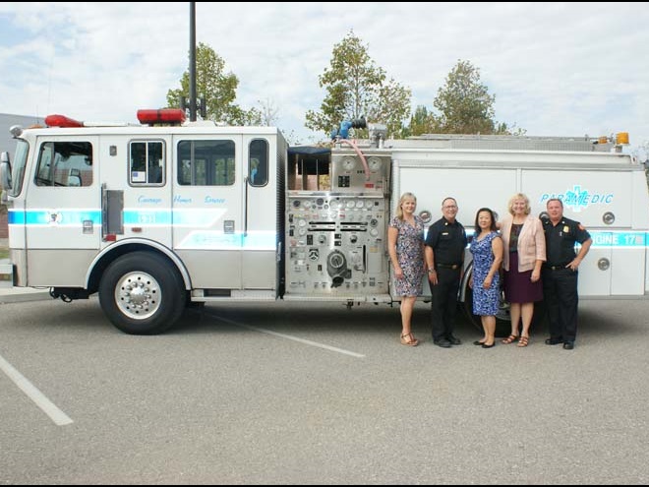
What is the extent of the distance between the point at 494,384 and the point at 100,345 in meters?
4.57

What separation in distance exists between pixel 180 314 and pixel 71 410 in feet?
9.21

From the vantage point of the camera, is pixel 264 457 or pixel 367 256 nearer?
pixel 264 457

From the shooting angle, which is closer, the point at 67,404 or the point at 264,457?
the point at 264,457

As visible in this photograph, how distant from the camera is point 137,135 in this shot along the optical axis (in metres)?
7.46

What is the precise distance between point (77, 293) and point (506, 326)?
5.85 m

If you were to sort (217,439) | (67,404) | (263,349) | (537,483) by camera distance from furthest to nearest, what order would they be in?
(263,349) > (67,404) > (217,439) > (537,483)

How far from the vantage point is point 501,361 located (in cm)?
625

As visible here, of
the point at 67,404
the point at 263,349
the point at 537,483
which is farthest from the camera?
the point at 263,349

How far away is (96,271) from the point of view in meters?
7.55

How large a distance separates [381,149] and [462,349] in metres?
2.79

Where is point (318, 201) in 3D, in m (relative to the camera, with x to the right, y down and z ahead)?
(-0.08, -0.56, 7.58)

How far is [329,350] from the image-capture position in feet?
22.0

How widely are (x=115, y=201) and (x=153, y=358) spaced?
229cm

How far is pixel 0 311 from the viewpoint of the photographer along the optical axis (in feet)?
30.5

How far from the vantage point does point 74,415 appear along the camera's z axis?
4592mm

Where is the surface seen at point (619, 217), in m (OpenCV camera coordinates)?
(3.87, -0.34, 7.39)

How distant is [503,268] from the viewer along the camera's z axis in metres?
7.08

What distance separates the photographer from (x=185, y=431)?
425cm

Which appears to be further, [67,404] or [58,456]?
[67,404]

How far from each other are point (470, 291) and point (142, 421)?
453 cm

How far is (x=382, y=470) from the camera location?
3.57 m

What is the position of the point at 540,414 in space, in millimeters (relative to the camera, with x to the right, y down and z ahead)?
(1751, 1387, 4581)
